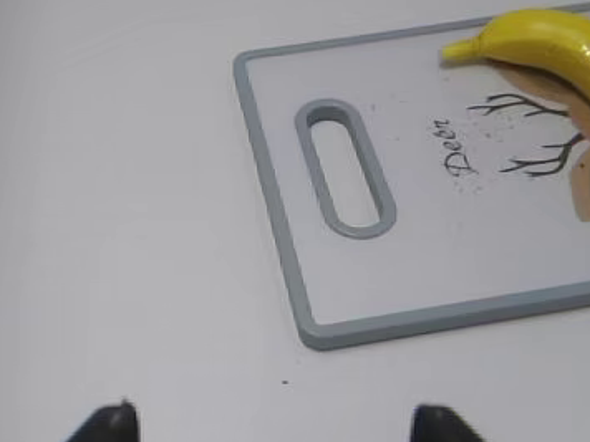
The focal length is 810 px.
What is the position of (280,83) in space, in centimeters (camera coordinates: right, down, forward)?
(-0.9, -8.6, 51.5)

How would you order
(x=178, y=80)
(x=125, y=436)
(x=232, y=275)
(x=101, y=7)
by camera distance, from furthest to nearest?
1. (x=101, y=7)
2. (x=178, y=80)
3. (x=232, y=275)
4. (x=125, y=436)

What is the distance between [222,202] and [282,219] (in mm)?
38

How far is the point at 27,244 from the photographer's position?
1.425 feet

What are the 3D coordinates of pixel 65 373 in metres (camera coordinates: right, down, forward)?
(-0.109, 0.073, 0.381)

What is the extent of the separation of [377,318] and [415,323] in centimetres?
1.8

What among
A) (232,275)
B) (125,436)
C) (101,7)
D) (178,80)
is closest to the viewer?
(125,436)

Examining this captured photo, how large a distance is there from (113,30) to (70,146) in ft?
0.378

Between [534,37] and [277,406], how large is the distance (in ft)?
0.915

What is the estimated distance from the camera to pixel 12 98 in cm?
51.4

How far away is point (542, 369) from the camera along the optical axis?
15.12 inches

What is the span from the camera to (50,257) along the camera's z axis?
0.428 metres

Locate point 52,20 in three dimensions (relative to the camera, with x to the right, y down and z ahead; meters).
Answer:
(-0.170, -0.140, 0.569)

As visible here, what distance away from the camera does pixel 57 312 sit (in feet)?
1.327

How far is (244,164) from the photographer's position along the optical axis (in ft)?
1.555

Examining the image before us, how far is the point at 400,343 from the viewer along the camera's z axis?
395 millimetres

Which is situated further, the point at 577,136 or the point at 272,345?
the point at 577,136

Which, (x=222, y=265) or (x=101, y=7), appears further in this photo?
(x=101, y=7)

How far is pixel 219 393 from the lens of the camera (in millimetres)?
375

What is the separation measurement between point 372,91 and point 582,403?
22.7 cm

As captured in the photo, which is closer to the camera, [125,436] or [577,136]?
[125,436]

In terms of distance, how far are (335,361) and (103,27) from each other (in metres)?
0.308

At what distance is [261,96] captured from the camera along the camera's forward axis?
50.7 centimetres
